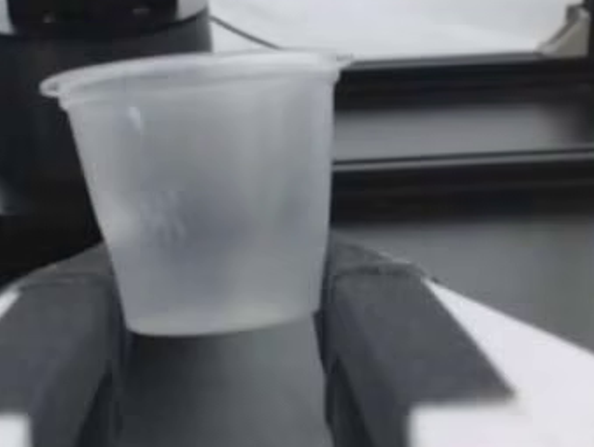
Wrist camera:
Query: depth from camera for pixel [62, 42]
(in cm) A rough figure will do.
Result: It's 53 cm away.
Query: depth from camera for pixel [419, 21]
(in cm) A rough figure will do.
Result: It's 86 cm away.
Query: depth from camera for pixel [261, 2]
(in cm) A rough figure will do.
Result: It's 88 cm away.
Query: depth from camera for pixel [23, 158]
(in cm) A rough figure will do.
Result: It's 55 cm away.
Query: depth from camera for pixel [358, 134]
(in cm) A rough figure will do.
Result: It's 67 cm away.
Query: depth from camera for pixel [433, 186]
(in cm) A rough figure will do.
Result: It's 58 cm away.
